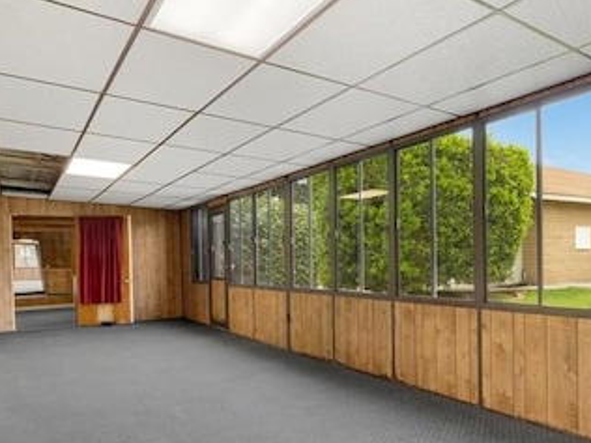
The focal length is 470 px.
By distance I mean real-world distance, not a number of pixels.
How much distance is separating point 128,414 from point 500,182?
802 centimetres

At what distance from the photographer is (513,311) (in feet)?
10.9

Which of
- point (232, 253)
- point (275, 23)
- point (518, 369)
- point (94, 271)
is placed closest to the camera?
point (275, 23)

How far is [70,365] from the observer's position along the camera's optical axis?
6633 mm

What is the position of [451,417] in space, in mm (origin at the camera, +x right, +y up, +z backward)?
(1234, -1558, -3443)

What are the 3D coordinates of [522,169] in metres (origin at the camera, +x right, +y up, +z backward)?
(5.03, 1.18, -9.68)

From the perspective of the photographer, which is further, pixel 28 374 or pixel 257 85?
pixel 28 374

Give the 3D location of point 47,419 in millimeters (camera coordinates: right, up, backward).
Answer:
(-1898, -1626, -4309)

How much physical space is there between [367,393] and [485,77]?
2.95 m

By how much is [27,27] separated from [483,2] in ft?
7.47

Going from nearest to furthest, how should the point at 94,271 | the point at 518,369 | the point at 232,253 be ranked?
the point at 518,369, the point at 232,253, the point at 94,271

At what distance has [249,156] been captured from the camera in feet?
18.7

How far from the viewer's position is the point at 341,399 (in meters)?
4.20

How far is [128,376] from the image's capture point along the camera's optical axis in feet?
18.8

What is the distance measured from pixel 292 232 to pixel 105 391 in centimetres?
292

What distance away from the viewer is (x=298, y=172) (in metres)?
6.62

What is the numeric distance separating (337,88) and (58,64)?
5.45 feet

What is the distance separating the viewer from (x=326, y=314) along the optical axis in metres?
5.92

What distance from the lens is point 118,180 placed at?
25.5ft

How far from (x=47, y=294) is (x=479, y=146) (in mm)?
15212

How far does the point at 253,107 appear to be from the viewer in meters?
3.97

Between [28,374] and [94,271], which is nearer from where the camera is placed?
[28,374]

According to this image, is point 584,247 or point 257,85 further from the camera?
point 584,247
